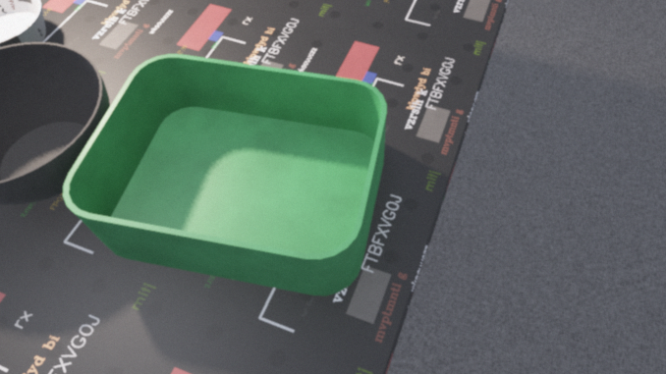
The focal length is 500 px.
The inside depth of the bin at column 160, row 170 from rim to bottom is 2.8 inches.
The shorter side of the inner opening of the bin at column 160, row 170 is 6.7 inches.
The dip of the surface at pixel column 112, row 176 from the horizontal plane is 90 degrees.
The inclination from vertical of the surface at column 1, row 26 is 90 degrees.
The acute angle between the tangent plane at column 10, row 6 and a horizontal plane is 70 degrees.
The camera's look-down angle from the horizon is 58 degrees.
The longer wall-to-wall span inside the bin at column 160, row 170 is 9.1 inches.
